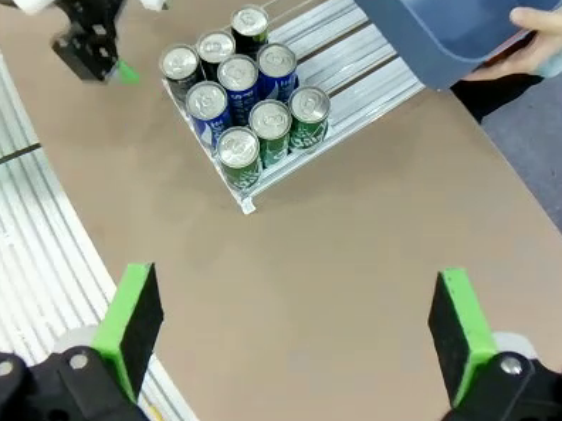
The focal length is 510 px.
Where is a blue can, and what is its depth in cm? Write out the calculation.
Location: (278, 80)
Opposite edges: (260, 73), (295, 73)
Size in pixels = 295 - 260 = 35 px
Real size ≈ 4.5 cm
Distance from the camera = focal length × real size / size in pixels = 510 × 4.5 / 35 = 65.6 cm
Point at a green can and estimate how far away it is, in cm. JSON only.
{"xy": [310, 102], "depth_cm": 63.0}
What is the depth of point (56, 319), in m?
0.786
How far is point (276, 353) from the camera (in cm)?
65.5
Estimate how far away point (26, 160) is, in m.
0.881
